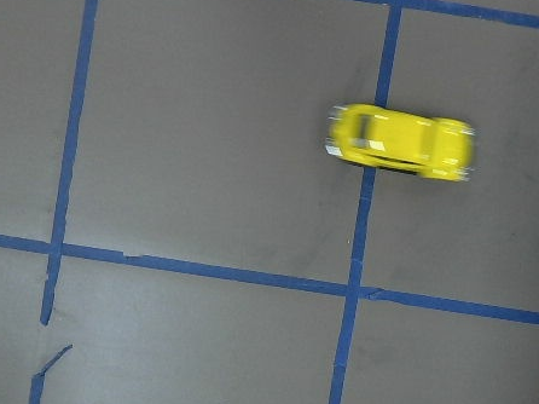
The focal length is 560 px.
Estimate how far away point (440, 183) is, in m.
0.462
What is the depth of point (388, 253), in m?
0.463
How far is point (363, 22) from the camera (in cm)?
45.5
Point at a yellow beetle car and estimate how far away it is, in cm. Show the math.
Location: (367, 136)
Edge pixels: (330, 129), (471, 154)
Span in pixels = √((471 − 330)² + (154 − 129)²) = 143 px
Real span ≈ 11.7 cm
Depth = focal length × real span ÷ span in pixels = 560 × 11.7 ÷ 143 = 45.8 cm
